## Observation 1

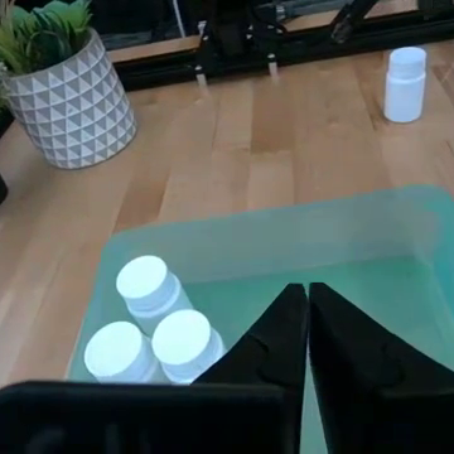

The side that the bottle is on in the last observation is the right.
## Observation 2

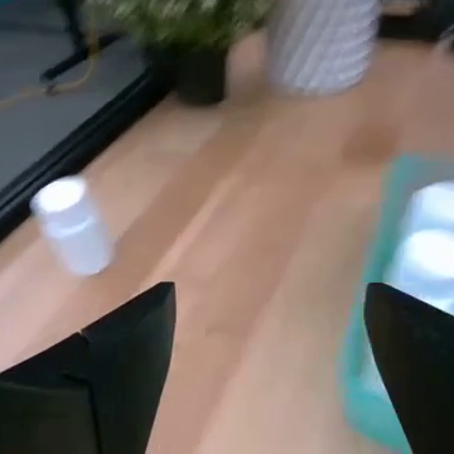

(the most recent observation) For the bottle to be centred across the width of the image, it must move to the right.
